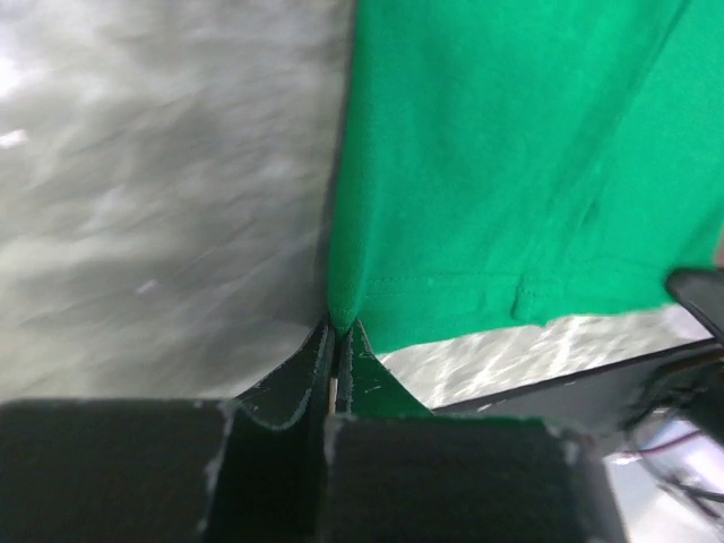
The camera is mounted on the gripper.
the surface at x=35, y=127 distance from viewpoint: 0.087 meters.
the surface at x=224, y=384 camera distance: 0.148 meters.
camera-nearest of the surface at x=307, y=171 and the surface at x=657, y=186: The surface at x=307, y=171.
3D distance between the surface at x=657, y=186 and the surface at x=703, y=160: 0.030 meters.
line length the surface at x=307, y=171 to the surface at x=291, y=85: 0.023 meters.
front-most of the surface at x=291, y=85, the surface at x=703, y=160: The surface at x=291, y=85.
